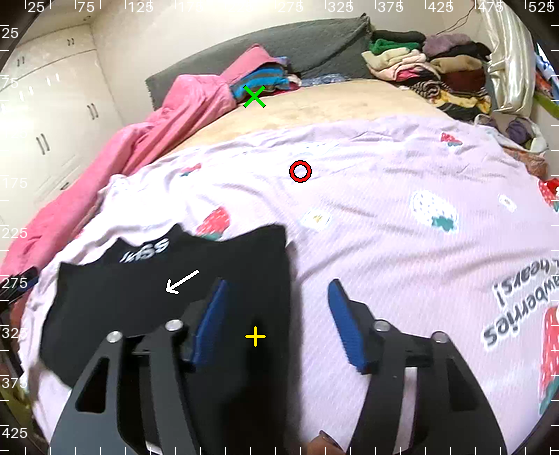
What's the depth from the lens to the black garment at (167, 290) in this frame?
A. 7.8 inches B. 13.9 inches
A
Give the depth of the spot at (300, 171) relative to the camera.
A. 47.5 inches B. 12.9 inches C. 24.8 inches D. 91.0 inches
B
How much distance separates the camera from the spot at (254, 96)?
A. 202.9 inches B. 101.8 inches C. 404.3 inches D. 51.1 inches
D
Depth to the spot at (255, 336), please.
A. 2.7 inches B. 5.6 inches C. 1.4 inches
B
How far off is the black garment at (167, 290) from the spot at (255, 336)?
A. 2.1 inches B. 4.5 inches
B
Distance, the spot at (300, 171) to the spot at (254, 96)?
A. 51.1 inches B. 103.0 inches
A
